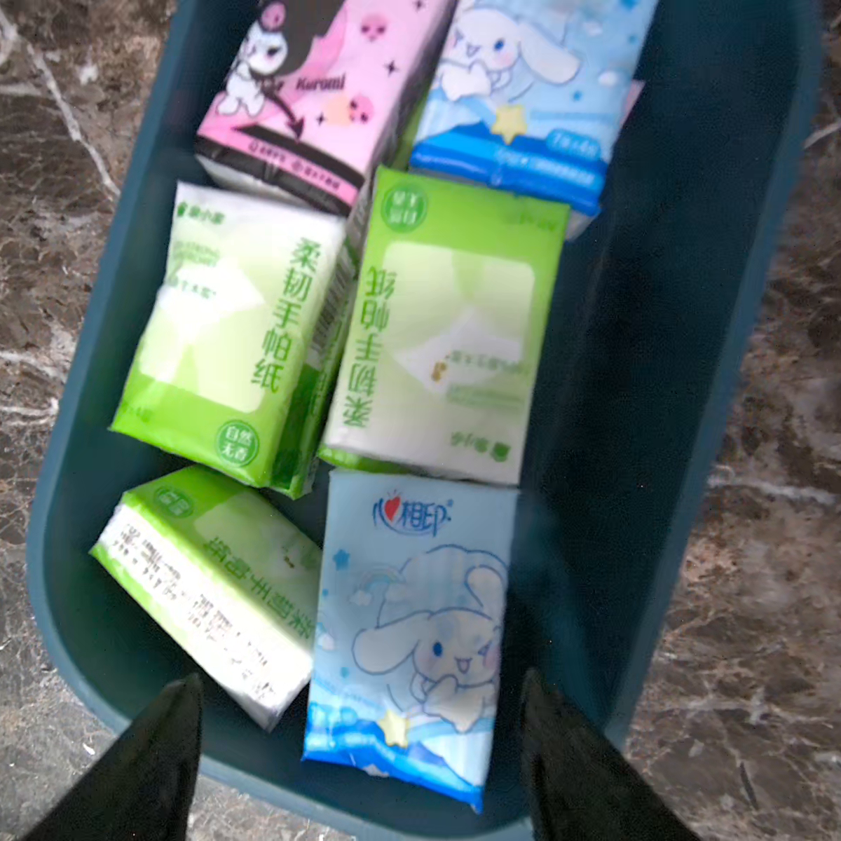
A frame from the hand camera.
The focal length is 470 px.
Prompt: teleop here, will the blue cartoon pack at 415,535 fit between the pads at 2 centimetres open? Yes or no?
Response: No.

Prompt: Find the real distance, not the image one, between the green pack at 214,562 and the pink cartoon pack at 331,68.
Response: 13.5 centimetres.

Prompt: What's the depth of the blue cartoon pack at 415,535 in this frame?
Response: 12.9 centimetres.

